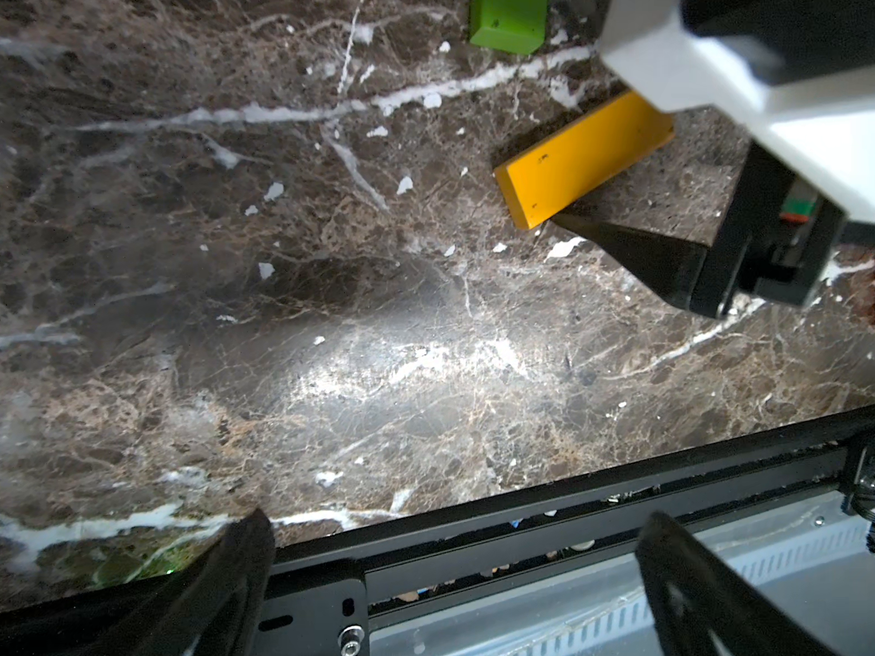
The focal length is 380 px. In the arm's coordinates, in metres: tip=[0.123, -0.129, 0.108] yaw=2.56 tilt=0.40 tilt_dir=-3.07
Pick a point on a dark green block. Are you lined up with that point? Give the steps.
Dark green block: at (507, 24)
Where the gripper would land: (384, 380)
Gap right in the picture ~ 0.053 m
Gap up in the picture ~ 0.145 m
Picture right, in the arm's axes = (cos(yaw), sin(yaw)) = (cos(2.56), sin(2.56)) = (-0.836, 0.549)
Picture up, in the arm's axes = (-sin(yaw), cos(yaw)) = (-0.549, -0.836)
Move = gap right * picture right + gap up * picture up = 0.053 * (-0.836, 0.549) + 0.145 * (-0.549, -0.836) = (-0.124, -0.092) m
Target = tip + move = (0.123, -0.129) + (-0.124, -0.092) = (-0.001, -0.221) m
Distance to move = sqrt((-0.124)**2 + (-0.092)**2) = 0.154 m
Lined up (within 0.02 m)? 0.154 >= 0.02, so no
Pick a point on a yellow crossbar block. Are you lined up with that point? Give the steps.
Yellow crossbar block: at (615, 136)
Where the gripper would land: (384, 380)
Gap right in the picture ~ 0.109 m
Gap up in the picture ~ 0.109 m
Picture right, in the arm's axes = (cos(yaw), sin(yaw)) = (cos(2.56), sin(2.56)) = (-0.836, 0.549)
Picture up, in the arm's axes = (-sin(yaw), cos(yaw)) = (-0.549, -0.836)
Move = gap right * picture right + gap up * picture up = 0.109 * (-0.836, 0.549) + 0.109 * (-0.549, -0.836) = (-0.151, -0.031) m
Target = tip + move = (0.123, -0.129) + (-0.151, -0.031) = (-0.028, -0.160) m
Distance to move = sqrt((-0.151)**2 + (-0.031)**2) = 0.154 m
Lined up (within 0.02 m)? 0.154 >= 0.02, so no
